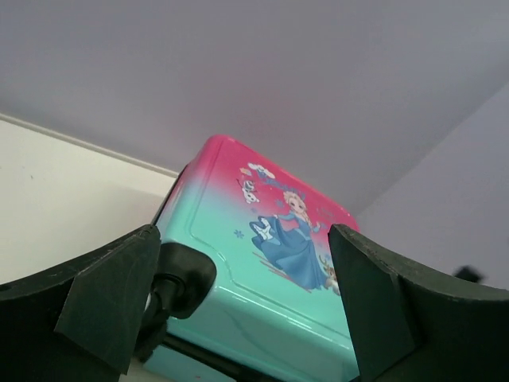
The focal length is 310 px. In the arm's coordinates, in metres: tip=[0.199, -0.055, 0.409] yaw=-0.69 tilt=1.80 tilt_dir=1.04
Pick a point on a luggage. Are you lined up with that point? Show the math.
Luggage: at (270, 263)
Where the gripper would land if it went straight down: (121, 370)
Error right in the picture ≈ 0.143 m
Error up in the picture ≈ 0.178 m
Picture right, in the arm's axes = (cos(yaw), sin(yaw)) = (cos(-0.69), sin(-0.69)) = (0.771, -0.637)
Picture up, in the arm's axes = (-sin(yaw), cos(yaw)) = (0.637, 0.771)
Move = error right × picture right + error up × picture up = 0.143 × (0.771, -0.637) + 0.178 × (0.637, 0.771) = (0.224, 0.046) m
Target = tip + move = (0.199, -0.055) + (0.224, 0.046) = (0.423, -0.009) m
Distance to move = √(0.224² + 0.046²) = 0.229 m
Lined up (within 0.02 m)? 0.229 ≥ 0.02, so no
